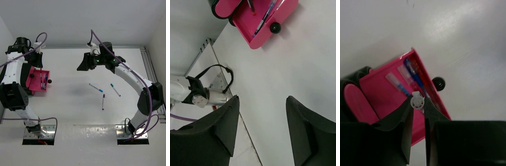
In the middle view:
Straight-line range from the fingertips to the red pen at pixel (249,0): 35.3 cm.
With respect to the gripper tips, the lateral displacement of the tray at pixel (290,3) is 6.7 cm right.
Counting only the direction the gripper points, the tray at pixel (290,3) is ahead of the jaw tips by 29.7 cm.
